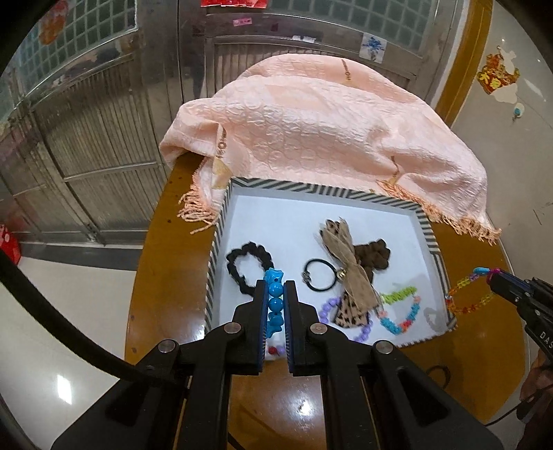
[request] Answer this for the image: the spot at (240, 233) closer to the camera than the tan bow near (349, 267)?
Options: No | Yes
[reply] No
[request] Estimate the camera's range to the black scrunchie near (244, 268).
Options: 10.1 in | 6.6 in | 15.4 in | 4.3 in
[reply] 10.1 in
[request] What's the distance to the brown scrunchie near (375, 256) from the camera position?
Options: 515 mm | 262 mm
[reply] 262 mm
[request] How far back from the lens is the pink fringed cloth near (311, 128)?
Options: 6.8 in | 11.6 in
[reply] 11.6 in
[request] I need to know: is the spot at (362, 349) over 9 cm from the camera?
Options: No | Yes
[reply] No
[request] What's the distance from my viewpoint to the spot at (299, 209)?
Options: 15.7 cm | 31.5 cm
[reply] 31.5 cm
